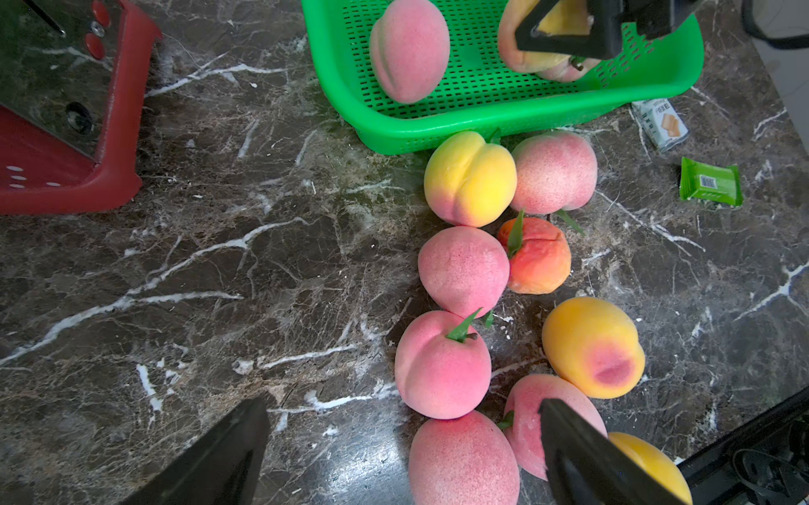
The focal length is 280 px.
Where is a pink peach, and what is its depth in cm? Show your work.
Location: (462, 467)
Edges: (409, 457), (514, 457)
Size in the image = 514 - 409 = 105 px
Actual size ~ 7.9 cm
Depth = focal length * actual size / size in the image = 280 * 7.9 / 105 = 21.1 cm
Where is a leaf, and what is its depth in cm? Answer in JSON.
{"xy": [515, 237], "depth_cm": 25.5}
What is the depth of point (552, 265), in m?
0.24
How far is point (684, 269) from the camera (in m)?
0.35
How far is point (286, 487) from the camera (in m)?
0.24
